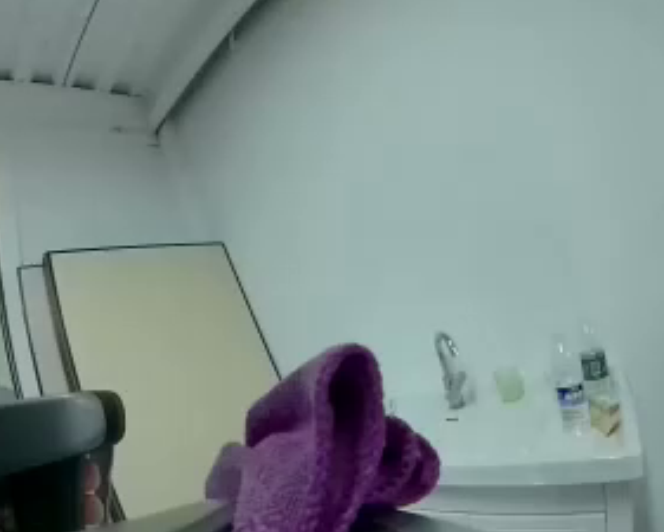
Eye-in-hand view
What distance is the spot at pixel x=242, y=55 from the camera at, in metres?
1.851

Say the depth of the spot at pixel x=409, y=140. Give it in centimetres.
128.5

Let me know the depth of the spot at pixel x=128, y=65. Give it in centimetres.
189.8

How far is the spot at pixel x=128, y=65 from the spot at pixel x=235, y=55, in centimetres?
67.6

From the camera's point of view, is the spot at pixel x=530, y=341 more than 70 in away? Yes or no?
no

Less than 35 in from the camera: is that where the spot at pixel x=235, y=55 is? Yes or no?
no

